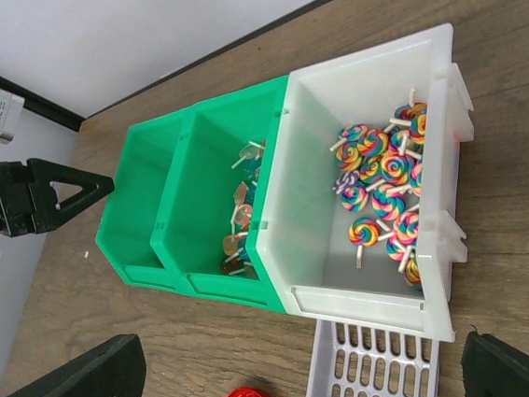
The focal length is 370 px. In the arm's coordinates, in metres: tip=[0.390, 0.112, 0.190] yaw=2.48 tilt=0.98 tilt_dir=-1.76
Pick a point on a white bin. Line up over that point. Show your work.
White bin: at (305, 249)
Going straight down, the gripper lands at: (459, 367)
Gap right in the image ≈ -0.091 m
Gap up in the image ≈ 0.085 m
Image right, in the arm's axes = (cos(yaw), sin(yaw)) = (cos(2.48), sin(2.48)) = (-0.789, 0.614)
Image up, in the arm's axes = (-sin(yaw), cos(yaw)) = (-0.614, -0.789)
Move = gap right × image right + gap up × image up = -0.091 × (-0.789, 0.614) + 0.085 × (-0.614, -0.789) = (0.020, -0.123) m
Target = tip + move = (0.390, 0.112) + (0.020, -0.123) = (0.410, -0.011) m
Length of the move = √(0.020² + (-0.123)²) = 0.125 m
Lined up before the move (within 0.02 m)? 0.125 ≥ 0.02, so no
